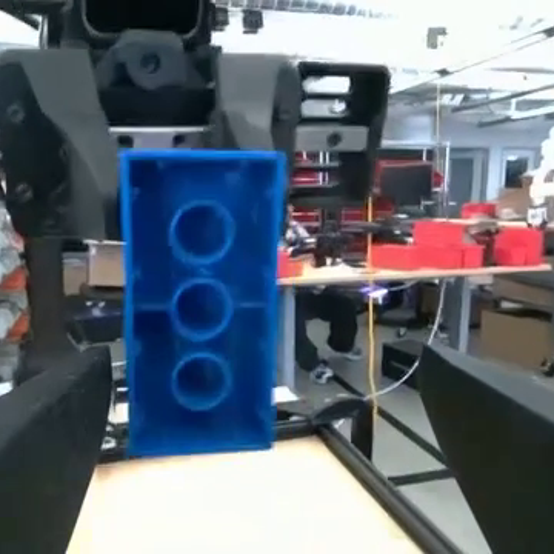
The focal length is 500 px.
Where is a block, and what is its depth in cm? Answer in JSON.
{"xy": [200, 300], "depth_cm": 11.0}
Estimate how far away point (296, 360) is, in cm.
318.3
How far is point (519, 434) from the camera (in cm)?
7.5
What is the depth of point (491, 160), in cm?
468.0
